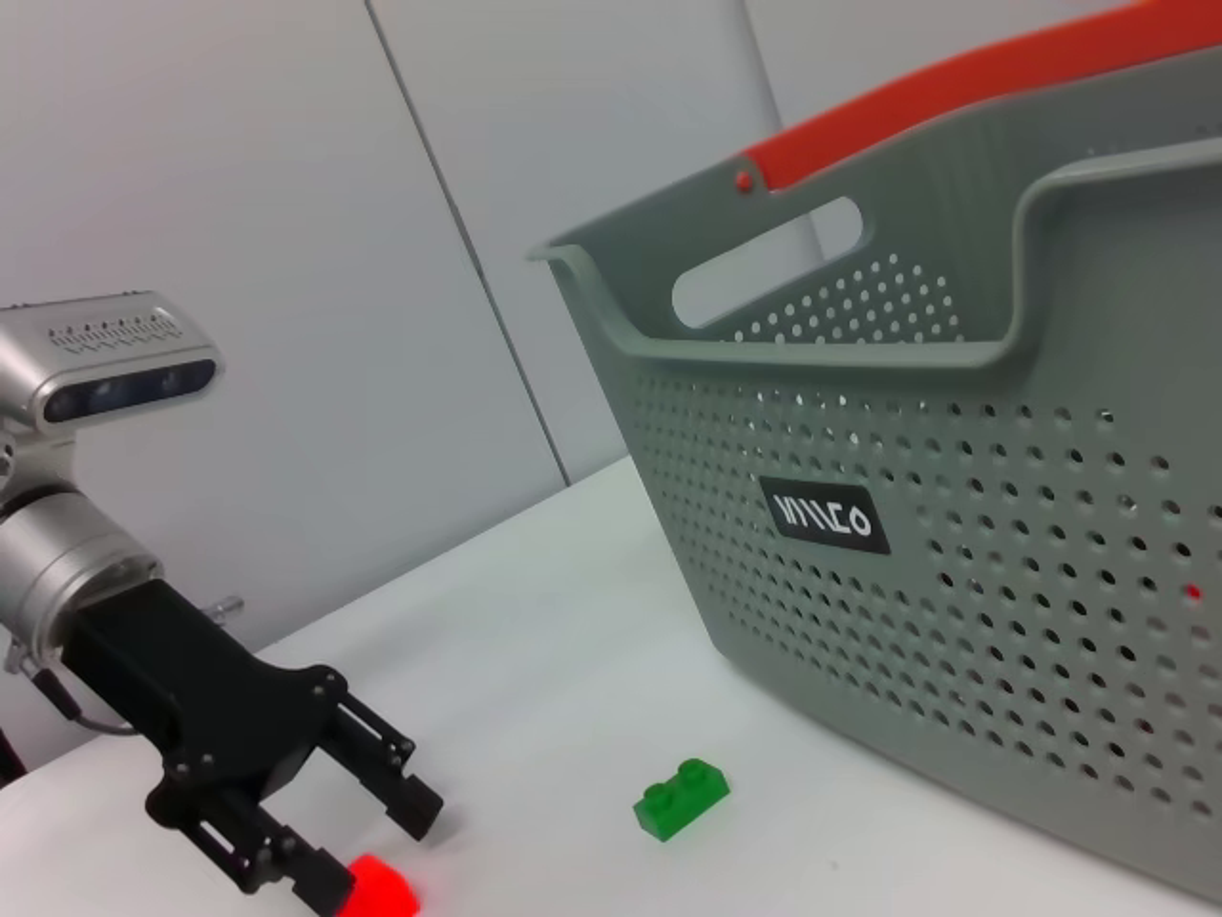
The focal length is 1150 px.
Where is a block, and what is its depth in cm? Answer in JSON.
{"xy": [673, 803], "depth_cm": 41.3}
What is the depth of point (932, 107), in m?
0.547
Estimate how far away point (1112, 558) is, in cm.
26.2
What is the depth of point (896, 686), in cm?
36.2
